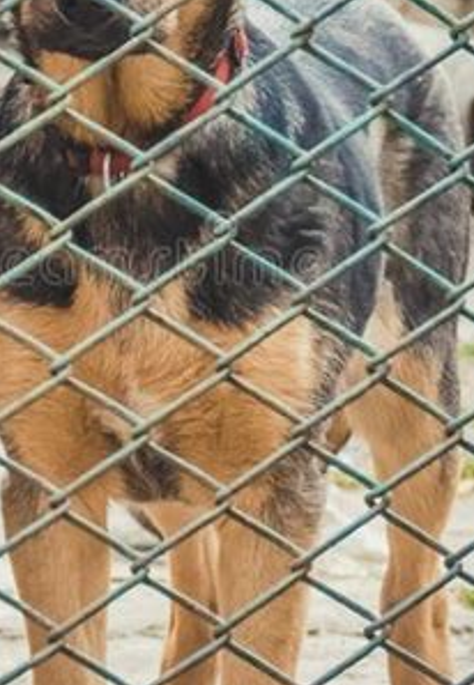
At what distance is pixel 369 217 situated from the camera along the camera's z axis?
2.35 m

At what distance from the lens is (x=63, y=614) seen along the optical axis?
318 cm

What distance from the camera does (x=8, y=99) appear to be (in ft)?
11.2

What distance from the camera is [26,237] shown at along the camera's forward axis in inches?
128

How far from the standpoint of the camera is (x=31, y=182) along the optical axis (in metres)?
3.26

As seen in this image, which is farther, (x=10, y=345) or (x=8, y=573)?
(x=8, y=573)

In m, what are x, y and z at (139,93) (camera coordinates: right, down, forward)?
(-0.16, -0.42, 3.48)

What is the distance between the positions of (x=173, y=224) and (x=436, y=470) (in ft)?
3.02

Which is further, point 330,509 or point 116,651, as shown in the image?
point 330,509

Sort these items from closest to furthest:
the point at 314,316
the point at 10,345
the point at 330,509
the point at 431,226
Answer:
the point at 314,316 → the point at 10,345 → the point at 431,226 → the point at 330,509

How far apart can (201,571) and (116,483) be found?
0.61 metres

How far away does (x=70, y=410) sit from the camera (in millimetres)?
3185

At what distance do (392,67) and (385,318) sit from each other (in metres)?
0.51

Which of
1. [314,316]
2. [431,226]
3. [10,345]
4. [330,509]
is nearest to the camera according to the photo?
[314,316]

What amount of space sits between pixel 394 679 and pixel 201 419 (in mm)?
818

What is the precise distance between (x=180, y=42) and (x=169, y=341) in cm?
53

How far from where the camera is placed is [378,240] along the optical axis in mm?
2424

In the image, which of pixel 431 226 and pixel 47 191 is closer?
pixel 47 191

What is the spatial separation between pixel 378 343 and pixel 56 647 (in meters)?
1.72

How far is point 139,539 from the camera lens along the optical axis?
16.1ft

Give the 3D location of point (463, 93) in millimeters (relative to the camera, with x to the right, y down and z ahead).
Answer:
(820, -904, 7586)

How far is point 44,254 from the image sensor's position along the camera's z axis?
2153mm

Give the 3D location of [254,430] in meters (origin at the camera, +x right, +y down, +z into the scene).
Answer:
(0.03, 0.14, 3.22)
